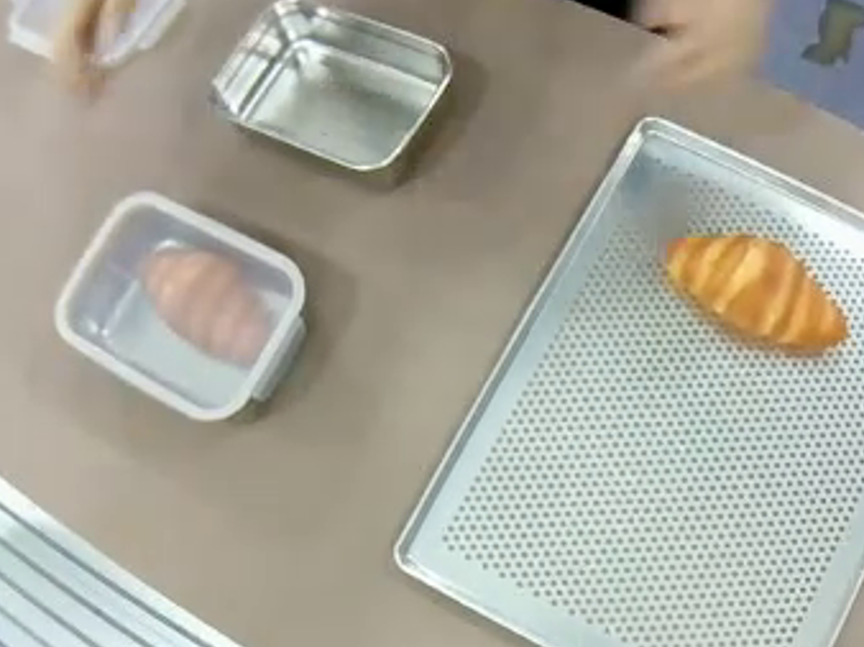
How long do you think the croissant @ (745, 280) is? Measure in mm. 133 mm.
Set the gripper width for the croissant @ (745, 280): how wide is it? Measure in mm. 67 mm.
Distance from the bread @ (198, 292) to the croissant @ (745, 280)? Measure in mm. 406 mm.
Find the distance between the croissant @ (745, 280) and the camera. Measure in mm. 644 mm.
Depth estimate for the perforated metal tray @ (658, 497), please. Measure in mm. 661 mm.
